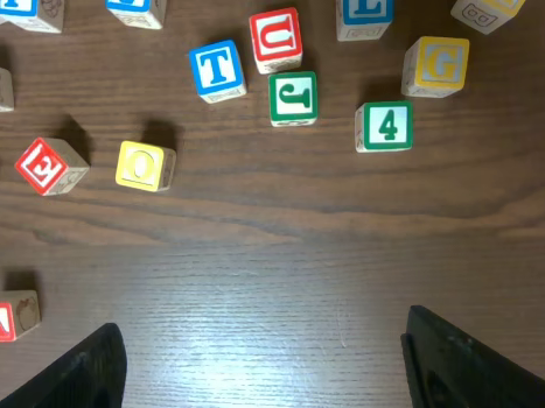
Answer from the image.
Quick one, camera's view: which side of the block at <434, 74> is farther from the gripper, left or right?
=> Right
On which side of the cube at <382, 117>, left or right as the camera sees it, should a brace go so it doesn't tip when the gripper pushes it sideways?
=> Right
Where should a text box go to avoid covering the block at <434, 74>, left or right?
=> Left
Turning the picture 90 degrees clockwise into portrait, which half would hold the cube at <382, 117>, the bottom or top?
=> Bottom
